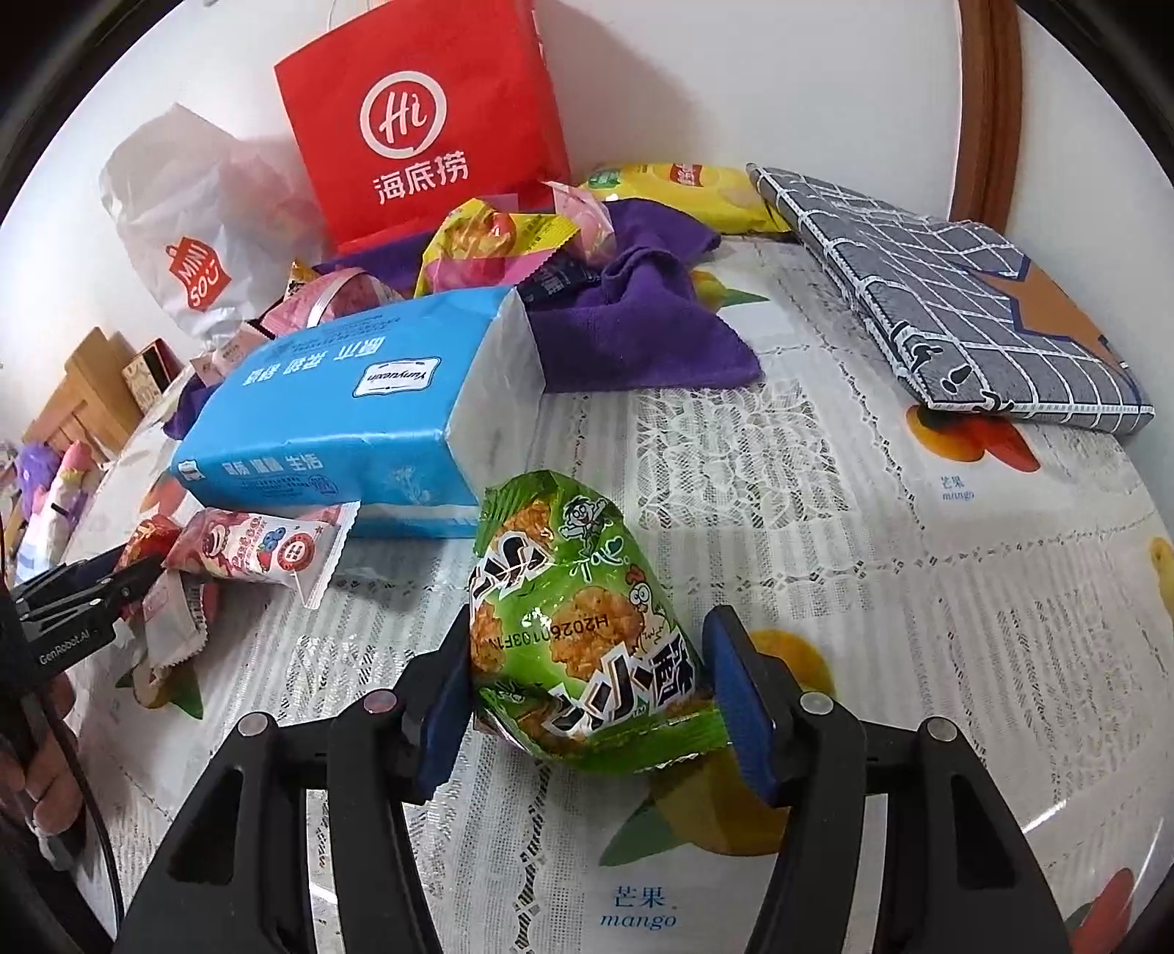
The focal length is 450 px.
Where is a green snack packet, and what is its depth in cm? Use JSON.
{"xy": [584, 632], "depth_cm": 9.0}
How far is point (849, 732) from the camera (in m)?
0.064
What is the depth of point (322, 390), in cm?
12.6
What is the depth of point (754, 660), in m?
0.088
